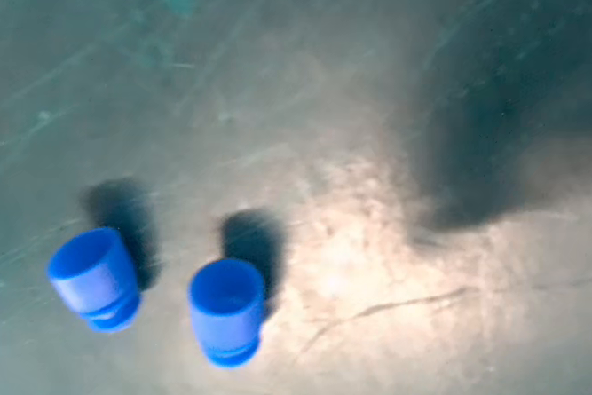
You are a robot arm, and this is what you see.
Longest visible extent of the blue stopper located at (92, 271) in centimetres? about 2.2 centimeters
